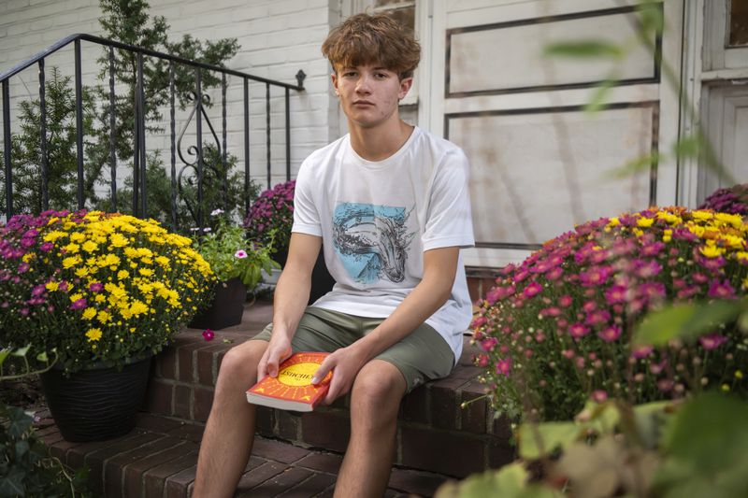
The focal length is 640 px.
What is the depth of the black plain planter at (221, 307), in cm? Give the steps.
Opposite edges: (238, 278), (202, 329)
Actual size ≈ 25.6 cm
Apparent size = √((238 − 202)² + (329 − 278)²) = 62 px
Distance = focal length × actual size ÷ apparent size = 640 × 25.6 ÷ 62 = 264.3 cm
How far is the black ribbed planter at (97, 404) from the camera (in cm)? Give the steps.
Opposite edges: (41, 378), (151, 378)
Actual size ≈ 34.9 cm
Apparent size = 151 − 41 = 110 px
Distance = focal length × actual size ÷ apparent size = 640 × 34.9 ÷ 110 = 203.1 cm
